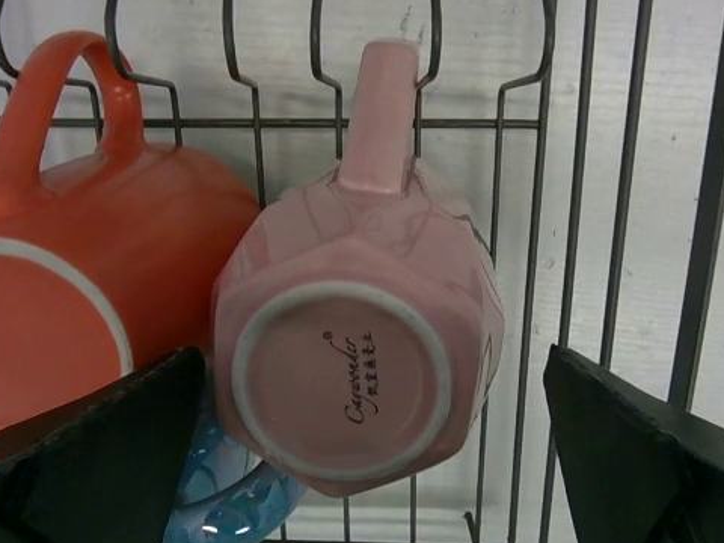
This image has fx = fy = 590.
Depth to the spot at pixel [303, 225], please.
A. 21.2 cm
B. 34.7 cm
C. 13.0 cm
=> C
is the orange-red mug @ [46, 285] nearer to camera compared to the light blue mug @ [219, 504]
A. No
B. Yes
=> B
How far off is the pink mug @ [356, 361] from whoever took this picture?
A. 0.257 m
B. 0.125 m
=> B
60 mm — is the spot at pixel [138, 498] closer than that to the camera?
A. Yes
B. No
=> B
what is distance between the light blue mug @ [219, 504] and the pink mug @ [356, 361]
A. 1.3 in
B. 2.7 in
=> B
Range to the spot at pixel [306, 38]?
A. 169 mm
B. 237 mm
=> B
